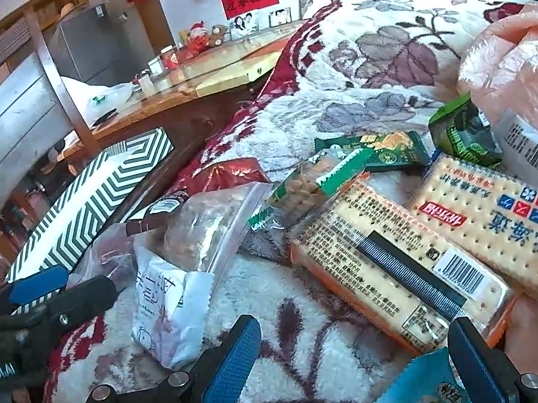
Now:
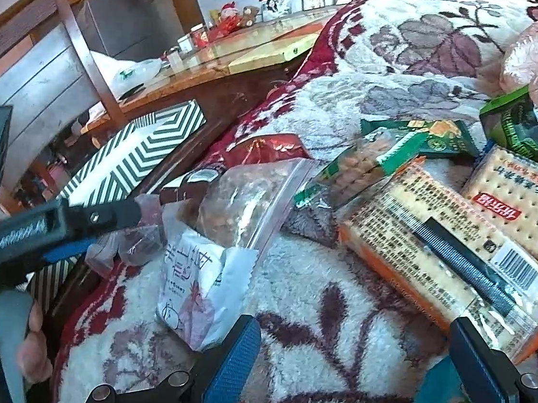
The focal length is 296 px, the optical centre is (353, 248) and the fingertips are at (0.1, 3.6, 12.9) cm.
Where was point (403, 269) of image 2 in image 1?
[347, 282]
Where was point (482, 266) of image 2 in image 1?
[425, 274]
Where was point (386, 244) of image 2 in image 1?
[331, 260]
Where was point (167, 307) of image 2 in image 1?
[141, 330]
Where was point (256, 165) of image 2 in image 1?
[215, 192]
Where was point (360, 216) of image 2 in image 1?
[307, 235]
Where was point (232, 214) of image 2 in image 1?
[193, 240]
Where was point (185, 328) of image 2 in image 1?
[157, 348]
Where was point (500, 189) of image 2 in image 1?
[446, 197]
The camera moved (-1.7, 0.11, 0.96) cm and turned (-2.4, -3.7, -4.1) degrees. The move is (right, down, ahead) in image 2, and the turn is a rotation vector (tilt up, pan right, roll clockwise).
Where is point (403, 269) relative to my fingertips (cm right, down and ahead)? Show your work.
In image 1: (347, 282)
Lens distortion: small
With the camera's turn undone = (347, 282) rotated by (2.4, 3.7, 4.1) degrees = (364, 270)
Parallax in x = 364 - 403 = -39 px
Pixels from centre = 364 - 353 = 11 px
Depth = (focal length * move right - pixels from centre * move ahead) / parallax = (296 * (-1.7) - 11 * 0.96) / (-39) = (-503.2 - 10.56) / (-39) = -513.76 / (-39) = 13.2 cm
Right of the camera = (x - centre x) * depth / focal length = (403 - 353) * 13.2 / 296 = 2.2 cm
Down from the camera = (y - centre y) * depth / focal length = (269 - 248) * 13.2 / 296 = 0.9 cm
Offset = (right, down, depth) - fingertips = (2.2, 0.9, 13.2) - (0.1, 3.6, 12.9) = (2.1, -2.7, 0.3) cm
Between the fingers? no
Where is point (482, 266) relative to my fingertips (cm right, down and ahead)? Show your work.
In image 1: (425, 274)
Lens distortion: too large to triangulate
Estimated depth: about 12.8 cm
Right of the camera: about 6.0 cm
Down from the camera: about 0.8 cm
Offset = (right, down, depth) - fingertips = (6.0, 0.8, 12.8) - (0.1, 3.6, 12.9) = (5.9, -2.8, -0.1) cm
Between the fingers? no
